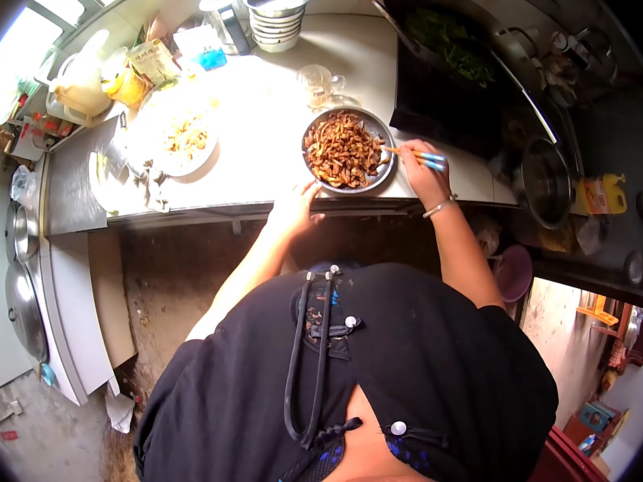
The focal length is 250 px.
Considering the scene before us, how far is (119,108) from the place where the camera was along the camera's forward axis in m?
0.553

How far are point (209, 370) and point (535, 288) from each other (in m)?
2.102

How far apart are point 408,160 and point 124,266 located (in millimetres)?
1807

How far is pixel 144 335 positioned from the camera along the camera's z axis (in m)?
1.349

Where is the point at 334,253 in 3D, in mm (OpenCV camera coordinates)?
(74, 67, 1367)

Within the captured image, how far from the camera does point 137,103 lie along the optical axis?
516 mm

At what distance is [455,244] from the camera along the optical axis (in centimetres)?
34.1

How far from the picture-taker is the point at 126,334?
1.190 meters

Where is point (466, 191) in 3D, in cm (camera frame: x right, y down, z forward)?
(36.9, -12.8, 54.5)

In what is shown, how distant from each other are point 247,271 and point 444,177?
34.0 centimetres

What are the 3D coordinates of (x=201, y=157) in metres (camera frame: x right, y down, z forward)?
(-0.292, -0.207, 0.534)

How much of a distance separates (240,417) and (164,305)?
1.578m

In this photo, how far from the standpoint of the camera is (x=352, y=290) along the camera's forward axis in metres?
0.267

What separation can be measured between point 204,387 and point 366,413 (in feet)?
0.439

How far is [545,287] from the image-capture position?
1348mm

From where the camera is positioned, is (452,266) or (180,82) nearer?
(452,266)

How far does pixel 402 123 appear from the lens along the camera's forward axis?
0.495 metres

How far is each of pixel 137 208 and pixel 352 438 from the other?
0.720 metres

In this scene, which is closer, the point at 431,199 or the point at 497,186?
the point at 431,199

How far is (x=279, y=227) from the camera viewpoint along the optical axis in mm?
419

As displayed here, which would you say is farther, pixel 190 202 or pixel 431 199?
pixel 190 202
